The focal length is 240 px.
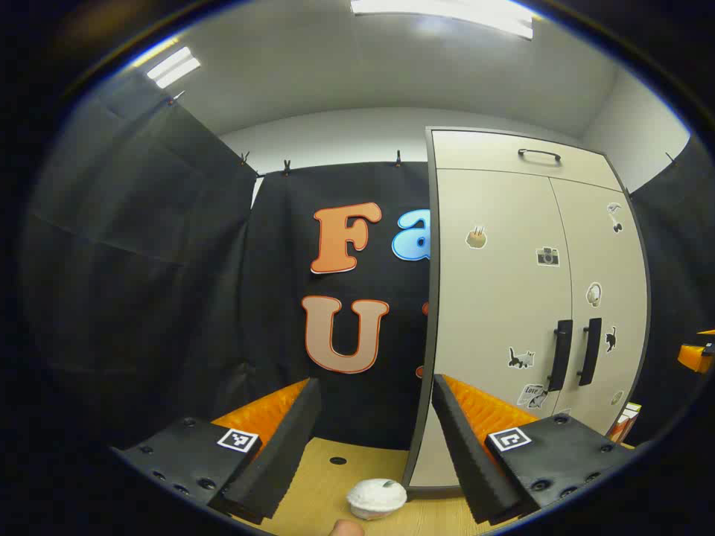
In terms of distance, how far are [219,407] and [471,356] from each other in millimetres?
880

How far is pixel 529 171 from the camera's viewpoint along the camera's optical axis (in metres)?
0.367

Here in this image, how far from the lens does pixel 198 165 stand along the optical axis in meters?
0.653

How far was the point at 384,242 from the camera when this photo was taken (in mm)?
894

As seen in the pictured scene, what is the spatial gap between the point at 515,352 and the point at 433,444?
0.242 metres

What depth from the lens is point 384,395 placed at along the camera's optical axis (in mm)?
769

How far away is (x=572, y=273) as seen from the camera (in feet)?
0.970

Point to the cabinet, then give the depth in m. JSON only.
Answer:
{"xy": [500, 297], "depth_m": 0.336}

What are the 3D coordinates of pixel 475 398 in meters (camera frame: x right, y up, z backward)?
(0.063, -0.081, -0.099)

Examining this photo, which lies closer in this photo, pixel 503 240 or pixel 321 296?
pixel 503 240

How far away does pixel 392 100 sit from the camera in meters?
1.147

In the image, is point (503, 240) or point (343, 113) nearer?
point (503, 240)

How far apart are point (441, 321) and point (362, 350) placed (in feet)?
1.762

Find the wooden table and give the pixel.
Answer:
(330, 476)

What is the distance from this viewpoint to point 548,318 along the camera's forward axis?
0.973 ft

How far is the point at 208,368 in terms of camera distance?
0.659 metres

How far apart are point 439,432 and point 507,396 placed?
13.9cm

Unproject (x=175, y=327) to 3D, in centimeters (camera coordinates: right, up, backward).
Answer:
(-58.5, -21.2, -57.2)
